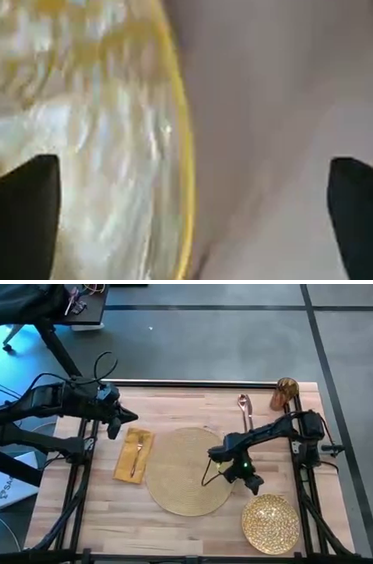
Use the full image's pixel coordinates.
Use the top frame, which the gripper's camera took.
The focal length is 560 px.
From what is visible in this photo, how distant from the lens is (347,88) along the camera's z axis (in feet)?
0.447

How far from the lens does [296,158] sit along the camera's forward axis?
15.7 cm

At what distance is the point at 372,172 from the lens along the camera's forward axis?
0.332ft

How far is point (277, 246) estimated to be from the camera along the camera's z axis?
176 millimetres

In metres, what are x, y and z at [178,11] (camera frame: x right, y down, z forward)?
(-0.003, -0.040, 0.168)

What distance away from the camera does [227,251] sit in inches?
7.66

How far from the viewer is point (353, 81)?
13.5 centimetres

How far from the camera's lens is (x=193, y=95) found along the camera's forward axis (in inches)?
7.02

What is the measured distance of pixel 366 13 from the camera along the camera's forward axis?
4.92 inches

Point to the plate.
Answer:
(31, 33)
